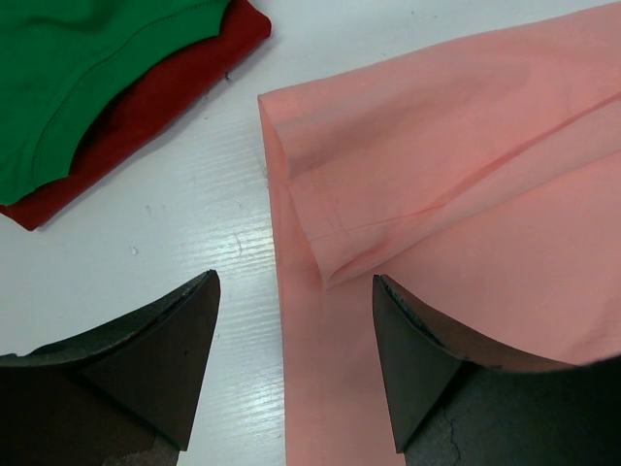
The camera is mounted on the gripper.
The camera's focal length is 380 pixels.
Input: How far away does the dark red t-shirt at [165, 97] sit from the point where this was shot?
1: 9.3 inches
2: 17.9 inches
Output: 1
Input: Tell me how far into the scene pixel [536, 430] sits, measured from the camera.
1: 1.3 inches
2: 0.6 inches
3: 1.9 inches
4: 0.9 inches
Output: 3
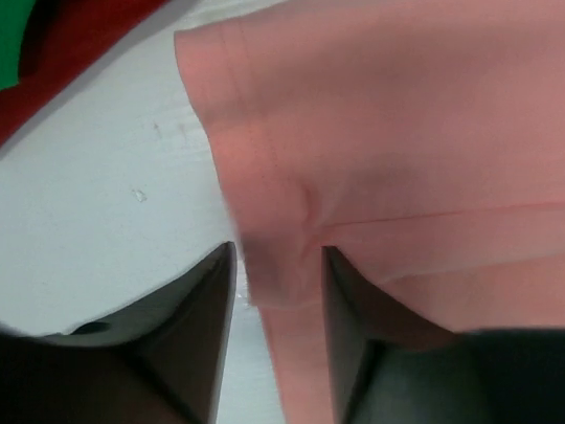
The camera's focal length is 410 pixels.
Input: How far away does the dark red t-shirt at [97, 7] sit from the point where this was shot?
1: 5.7 inches
2: 8.9 inches
Output: 1
Input: Tell me how far into the scene pixel [175, 206] sits, measured from the camera.
1: 17.3 inches
2: 4.7 inches
3: 11.2 inches
4: 7.3 inches
Output: 4
